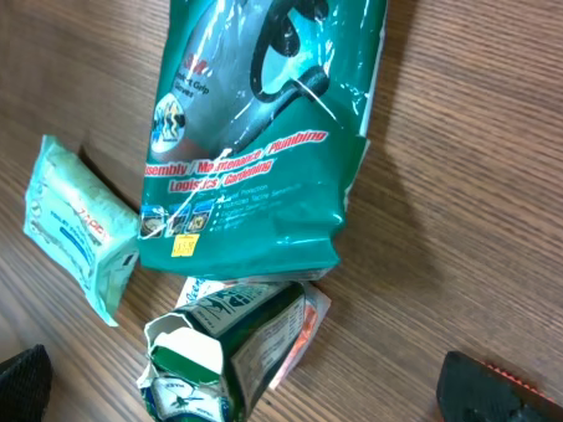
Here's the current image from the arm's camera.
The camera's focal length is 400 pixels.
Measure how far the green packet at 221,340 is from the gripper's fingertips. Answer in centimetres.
I estimate 2.7 centimetres.

